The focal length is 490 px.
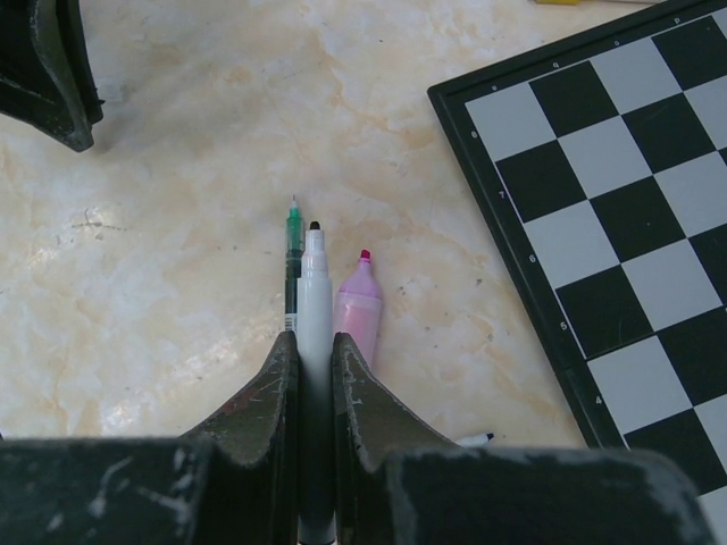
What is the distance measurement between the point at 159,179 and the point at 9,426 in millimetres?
154

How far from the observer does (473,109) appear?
0.26 m

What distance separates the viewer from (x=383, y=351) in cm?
25.7

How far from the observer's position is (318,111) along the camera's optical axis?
0.28 meters

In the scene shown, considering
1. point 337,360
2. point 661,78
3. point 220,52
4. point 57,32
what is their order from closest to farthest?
point 337,360 → point 57,32 → point 661,78 → point 220,52

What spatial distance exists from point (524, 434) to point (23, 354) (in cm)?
26.8

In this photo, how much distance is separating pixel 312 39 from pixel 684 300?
0.802 ft

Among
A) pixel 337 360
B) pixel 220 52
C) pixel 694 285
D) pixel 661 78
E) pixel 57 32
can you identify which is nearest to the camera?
pixel 337 360

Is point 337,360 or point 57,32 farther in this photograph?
point 57,32

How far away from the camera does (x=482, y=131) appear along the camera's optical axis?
260 mm

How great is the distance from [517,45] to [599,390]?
0.20 metres

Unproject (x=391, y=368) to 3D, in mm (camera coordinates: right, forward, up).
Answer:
(14, 255, -50)

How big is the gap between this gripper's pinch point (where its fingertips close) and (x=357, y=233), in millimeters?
129

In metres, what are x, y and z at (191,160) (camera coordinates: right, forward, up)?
(-0.099, 0.277, 0.064)

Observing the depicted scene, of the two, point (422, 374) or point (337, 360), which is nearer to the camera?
point (337, 360)

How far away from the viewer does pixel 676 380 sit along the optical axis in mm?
236

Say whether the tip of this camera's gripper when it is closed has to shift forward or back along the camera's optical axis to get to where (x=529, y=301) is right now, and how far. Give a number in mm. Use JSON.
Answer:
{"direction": "forward", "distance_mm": 94}

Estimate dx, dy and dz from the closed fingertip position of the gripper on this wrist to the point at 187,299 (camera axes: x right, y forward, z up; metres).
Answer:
(-0.082, 0.113, 0.007)

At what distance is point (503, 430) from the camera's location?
0.25 m

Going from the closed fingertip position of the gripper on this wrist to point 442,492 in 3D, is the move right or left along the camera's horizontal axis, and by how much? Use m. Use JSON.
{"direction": "right", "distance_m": 0.018}

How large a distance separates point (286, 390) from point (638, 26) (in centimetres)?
28.7

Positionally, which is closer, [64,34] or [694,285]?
[64,34]

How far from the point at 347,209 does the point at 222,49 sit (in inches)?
4.98

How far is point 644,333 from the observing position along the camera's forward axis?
24.0 centimetres

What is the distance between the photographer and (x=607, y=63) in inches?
10.55

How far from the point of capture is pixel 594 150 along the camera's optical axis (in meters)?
0.26

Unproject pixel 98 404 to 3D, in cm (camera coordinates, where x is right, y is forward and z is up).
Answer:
(-14.0, 24.9, -7.0)
